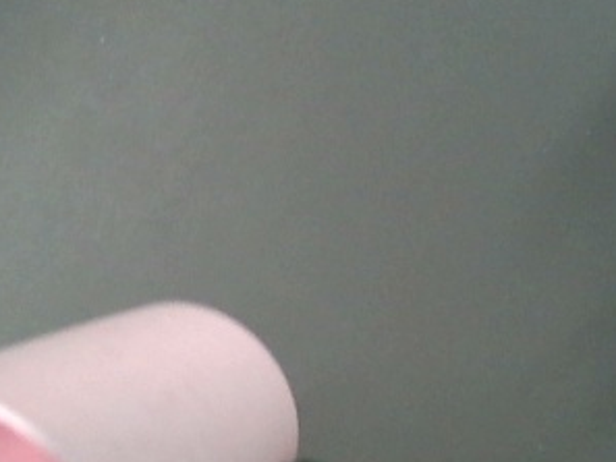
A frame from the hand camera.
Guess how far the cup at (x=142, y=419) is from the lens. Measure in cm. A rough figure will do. 15 cm.
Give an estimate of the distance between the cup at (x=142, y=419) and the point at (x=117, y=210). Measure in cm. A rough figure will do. 45 cm.
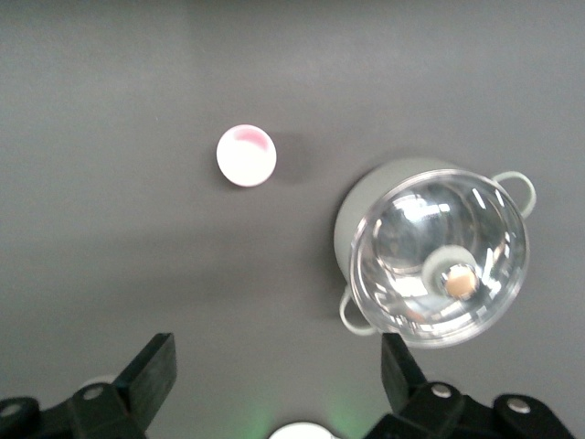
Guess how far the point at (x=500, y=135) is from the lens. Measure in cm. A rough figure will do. 55 cm.
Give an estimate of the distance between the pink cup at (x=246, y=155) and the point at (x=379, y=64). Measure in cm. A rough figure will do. 24 cm.
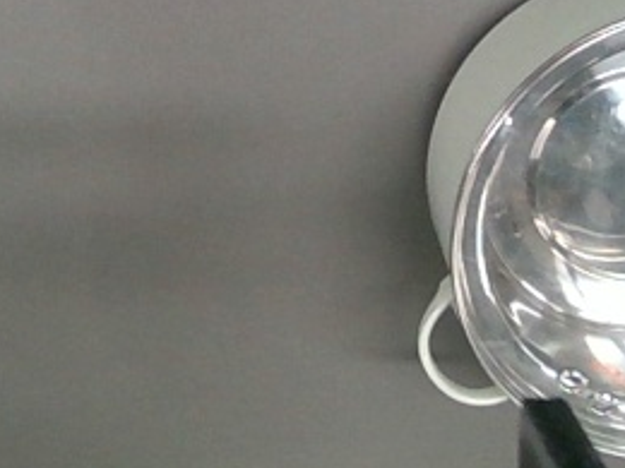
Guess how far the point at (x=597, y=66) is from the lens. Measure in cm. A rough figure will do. 47 cm.
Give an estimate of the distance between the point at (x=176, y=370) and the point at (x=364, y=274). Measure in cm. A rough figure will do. 15 cm.
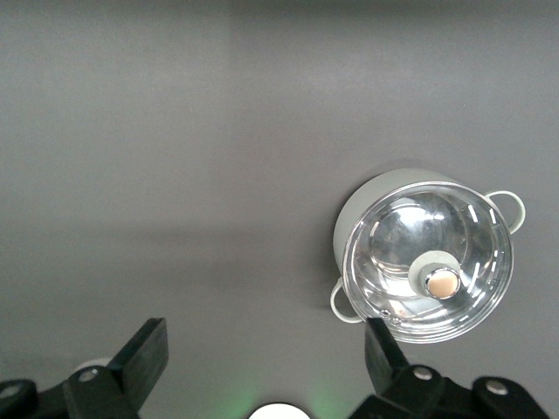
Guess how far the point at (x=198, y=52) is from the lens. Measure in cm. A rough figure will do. 55 cm.
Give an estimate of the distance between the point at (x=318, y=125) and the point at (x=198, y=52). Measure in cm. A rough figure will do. 23 cm.
